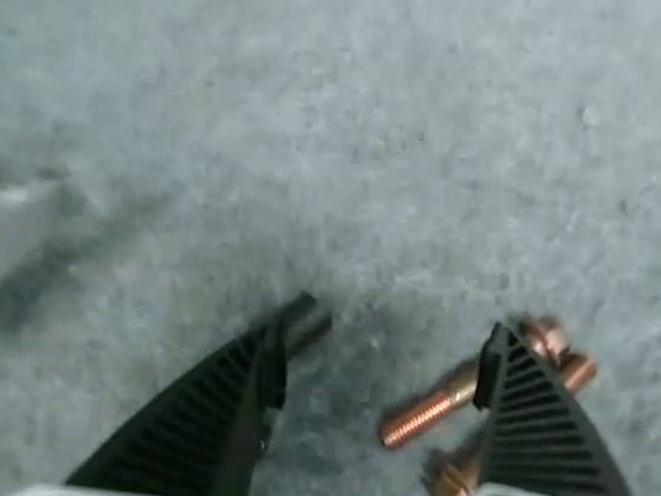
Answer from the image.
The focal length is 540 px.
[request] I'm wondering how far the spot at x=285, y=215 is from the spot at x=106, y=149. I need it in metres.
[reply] Around 0.122 metres, point to point.
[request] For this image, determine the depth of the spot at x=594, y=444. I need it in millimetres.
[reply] I'd estimate 91 millimetres.
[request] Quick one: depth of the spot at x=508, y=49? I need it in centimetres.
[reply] Roughly 31.2 centimetres from the viewpoint.
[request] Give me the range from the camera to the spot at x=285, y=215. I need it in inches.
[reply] The depth is 10.1 inches.
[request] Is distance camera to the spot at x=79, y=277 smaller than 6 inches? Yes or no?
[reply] No.
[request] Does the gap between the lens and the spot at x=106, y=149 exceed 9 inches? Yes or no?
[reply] Yes.
